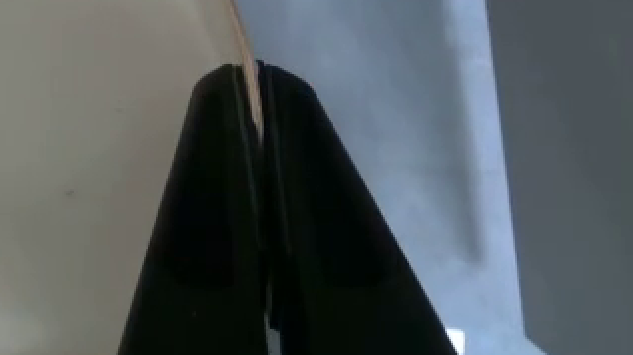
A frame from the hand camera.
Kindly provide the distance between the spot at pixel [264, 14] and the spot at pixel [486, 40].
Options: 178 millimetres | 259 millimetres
259 millimetres
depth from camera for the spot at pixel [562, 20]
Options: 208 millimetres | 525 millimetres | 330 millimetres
525 millimetres
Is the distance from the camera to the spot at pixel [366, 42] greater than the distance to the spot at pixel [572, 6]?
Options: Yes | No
Yes
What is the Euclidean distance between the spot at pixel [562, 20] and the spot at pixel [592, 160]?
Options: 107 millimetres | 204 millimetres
107 millimetres
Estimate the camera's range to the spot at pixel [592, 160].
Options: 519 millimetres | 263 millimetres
519 millimetres
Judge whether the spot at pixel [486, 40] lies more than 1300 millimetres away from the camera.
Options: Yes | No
No
